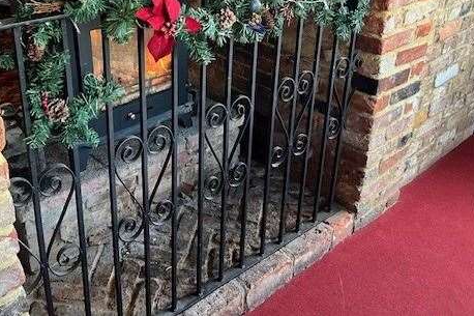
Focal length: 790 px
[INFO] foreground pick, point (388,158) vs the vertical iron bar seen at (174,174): The vertical iron bar seen at (174,174).
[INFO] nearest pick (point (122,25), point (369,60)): Point (122,25).
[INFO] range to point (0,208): 1.69m.
